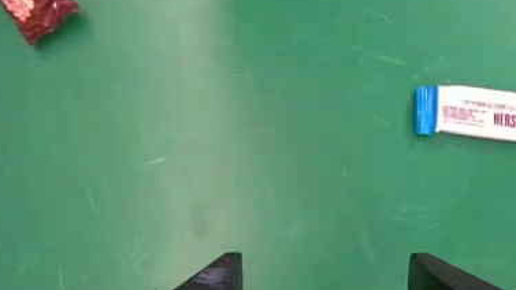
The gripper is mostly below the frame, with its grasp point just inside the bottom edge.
### how much to move the arm left or right and up or down so it lines up with the white-and-blue packet at <492, 112>
Give it in inches. No need to be exact. Answer in JSON. Positive means right and up.
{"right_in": 4, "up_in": 0}

### How far away does the white-and-blue packet at <492, 112> sit from the point where this was shot? Give it in inches. No need to be exact. Answer in JSON.
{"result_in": 11}

